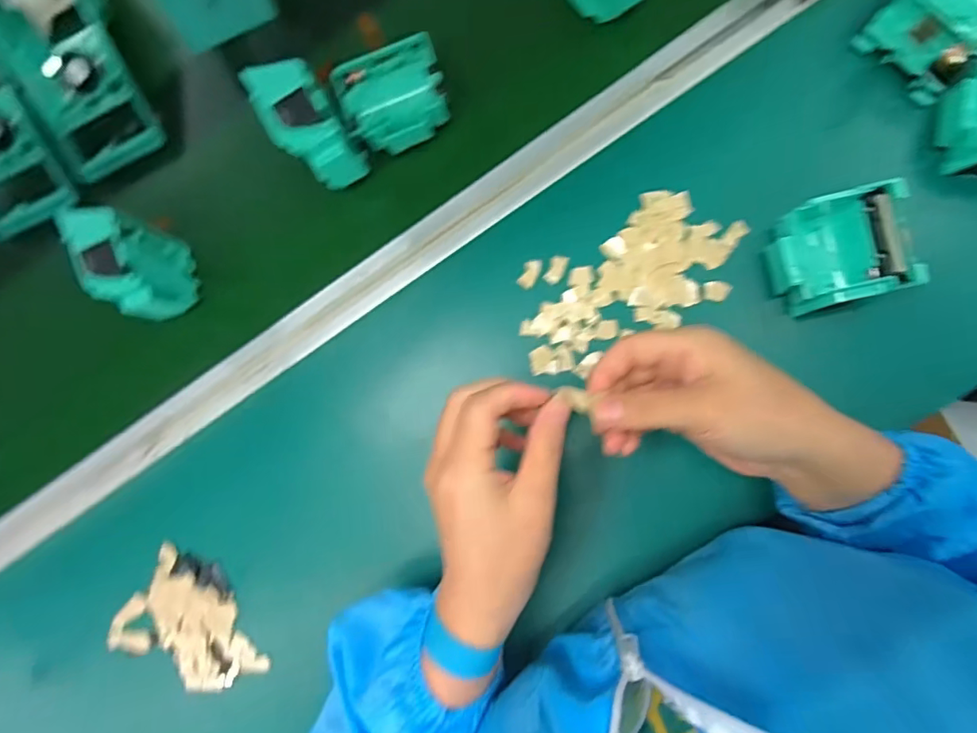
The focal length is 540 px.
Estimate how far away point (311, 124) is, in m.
0.371
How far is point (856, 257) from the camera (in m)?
0.349
